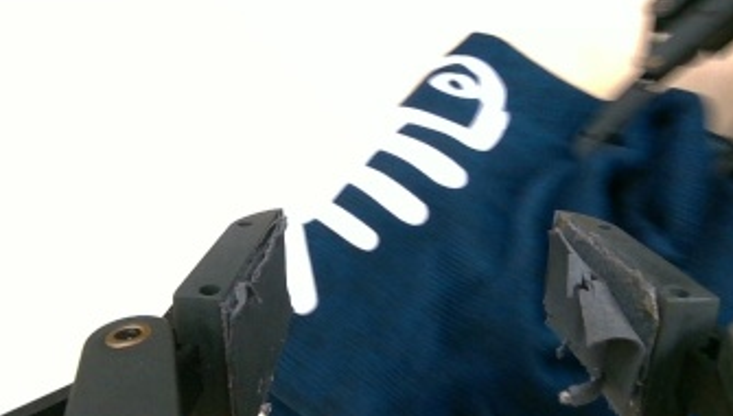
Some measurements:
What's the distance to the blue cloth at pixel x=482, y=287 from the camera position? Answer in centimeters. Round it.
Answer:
Roughly 17 cm
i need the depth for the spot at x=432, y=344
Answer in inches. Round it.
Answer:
Roughly 7 in
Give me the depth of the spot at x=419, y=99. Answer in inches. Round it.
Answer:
Roughly 9 in
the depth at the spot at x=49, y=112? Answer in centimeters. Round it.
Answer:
Roughly 28 cm
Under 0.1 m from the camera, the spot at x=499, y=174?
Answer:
No
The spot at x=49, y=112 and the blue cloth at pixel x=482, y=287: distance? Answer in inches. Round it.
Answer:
Roughly 11 in
